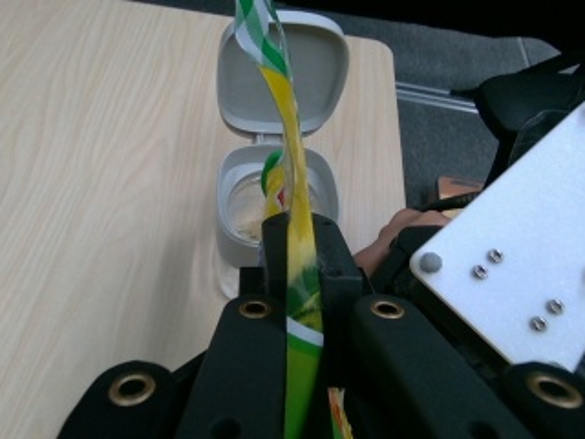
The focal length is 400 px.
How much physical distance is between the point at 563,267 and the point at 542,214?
17 mm

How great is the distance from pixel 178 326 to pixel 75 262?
98 millimetres

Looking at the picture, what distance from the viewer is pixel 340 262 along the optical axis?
0.090 m

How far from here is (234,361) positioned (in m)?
0.060

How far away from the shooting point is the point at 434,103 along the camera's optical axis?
1.402m

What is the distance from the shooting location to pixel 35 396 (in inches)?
9.89

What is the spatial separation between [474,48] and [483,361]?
5.599 ft

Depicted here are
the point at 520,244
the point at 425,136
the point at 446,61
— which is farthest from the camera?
the point at 446,61

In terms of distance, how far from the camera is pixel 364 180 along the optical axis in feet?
1.275

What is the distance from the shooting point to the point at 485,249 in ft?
0.418

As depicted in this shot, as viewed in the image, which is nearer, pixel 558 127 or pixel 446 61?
pixel 558 127

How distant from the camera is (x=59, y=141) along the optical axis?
0.357 meters

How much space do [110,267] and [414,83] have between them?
4.391ft

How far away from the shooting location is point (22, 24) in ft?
1.409

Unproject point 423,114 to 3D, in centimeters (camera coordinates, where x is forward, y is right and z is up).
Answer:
(137.6, 43.8, 35.5)

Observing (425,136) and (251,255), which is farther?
(425,136)

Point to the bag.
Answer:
[282, 101]

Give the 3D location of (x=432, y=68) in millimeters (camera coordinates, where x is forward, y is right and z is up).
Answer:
(1464, 499, 542)
